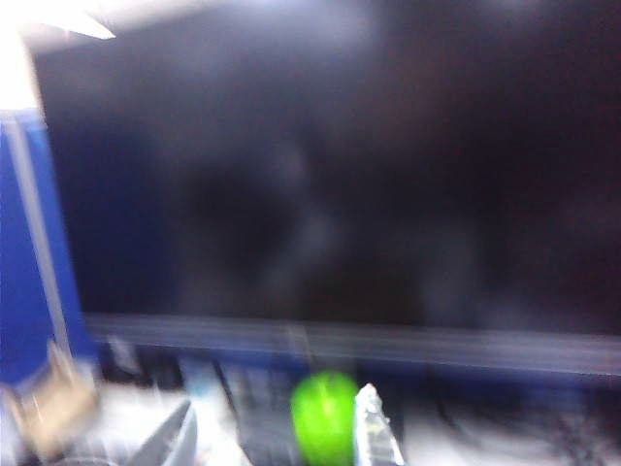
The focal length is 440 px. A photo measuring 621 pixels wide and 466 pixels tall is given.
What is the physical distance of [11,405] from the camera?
623 millimetres

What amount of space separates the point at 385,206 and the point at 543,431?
0.34 metres

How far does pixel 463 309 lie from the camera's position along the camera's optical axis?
16.33 inches

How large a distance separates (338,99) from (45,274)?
65.4cm

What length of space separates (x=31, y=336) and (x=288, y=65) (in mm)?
668

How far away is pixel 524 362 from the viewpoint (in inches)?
15.86

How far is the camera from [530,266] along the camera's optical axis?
389 mm

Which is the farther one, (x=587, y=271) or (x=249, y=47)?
(x=249, y=47)

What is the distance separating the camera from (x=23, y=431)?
570 millimetres

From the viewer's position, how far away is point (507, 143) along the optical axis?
0.37 metres

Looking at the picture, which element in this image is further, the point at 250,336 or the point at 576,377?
the point at 250,336

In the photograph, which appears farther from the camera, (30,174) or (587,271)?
(30,174)

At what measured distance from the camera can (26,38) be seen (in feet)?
1.73

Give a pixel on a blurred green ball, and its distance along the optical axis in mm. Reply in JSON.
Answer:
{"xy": [326, 415], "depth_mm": 459}

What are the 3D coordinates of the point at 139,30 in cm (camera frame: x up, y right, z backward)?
(21.1, -18.6, -46.7)

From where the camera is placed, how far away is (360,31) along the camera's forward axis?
0.39m

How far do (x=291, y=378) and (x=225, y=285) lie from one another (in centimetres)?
24.7

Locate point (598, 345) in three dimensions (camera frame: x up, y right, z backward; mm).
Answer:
(-98, 243, -382)
